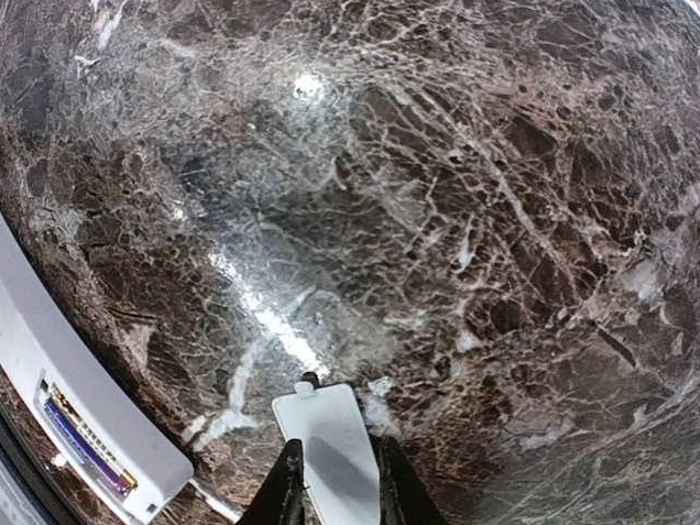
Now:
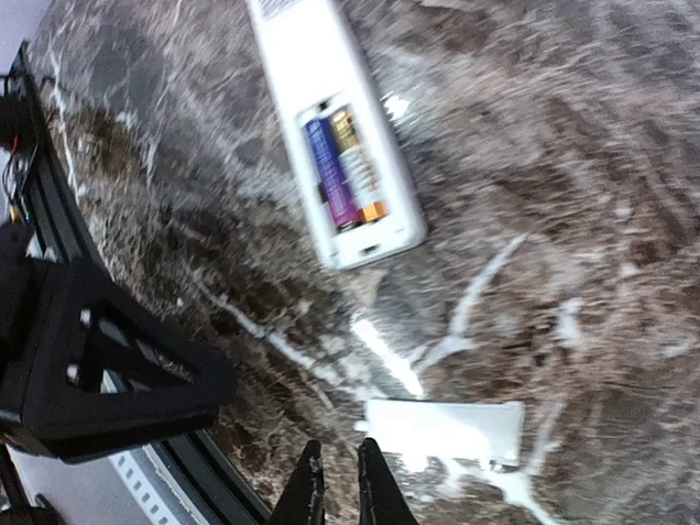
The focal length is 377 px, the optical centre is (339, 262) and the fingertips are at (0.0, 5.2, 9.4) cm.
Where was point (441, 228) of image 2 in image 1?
[207, 278]
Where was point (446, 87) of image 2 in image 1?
[223, 84]
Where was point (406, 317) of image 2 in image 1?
[180, 383]
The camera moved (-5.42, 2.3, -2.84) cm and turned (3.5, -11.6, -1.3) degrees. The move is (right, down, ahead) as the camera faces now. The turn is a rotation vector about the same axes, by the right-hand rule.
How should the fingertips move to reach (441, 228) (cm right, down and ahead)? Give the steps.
Match in image 1: (207, 278)
Lens distortion: small
Without the rotation = (207, 278) rotated by (-3.5, 11.6, 1.3) degrees = (287, 298)
Shift in x = 287 - 441 = -154 px
Pixels from centre = 287 - 339 = -52 px
Depth = (focal length · move right - pixels from centre · move ahead) / shift = (377 · (-5.42) - (-52) · (-2.84)) / (-154) = (-2043.34 - 147.68) / (-154) = -2191.02 / (-154) = 14.2 cm
Right of the camera ≈ 4.0 cm
Down from the camera ≈ -1.3 cm
From the fingertips = (right, down, depth) - fingertips = (4.0, -1.3, 14.2) - (0.0, 5.2, 9.4) = (4.0, -6.5, 4.8) cm
If I closed now, would that point be between the fingertips? no
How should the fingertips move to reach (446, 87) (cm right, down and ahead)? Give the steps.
Match in image 1: (223, 84)
Lens distortion: too large to triangulate
Depth by eye ≈ 13.3 cm
Right of the camera ≈ 4.2 cm
Down from the camera ≈ -6.9 cm
From the fingertips = (right, down, depth) - fingertips = (4.2, -6.9, 13.3) - (0.0, 5.2, 9.4) = (4.2, -12.1, 3.9) cm
If I closed now, would that point be between the fingertips? no
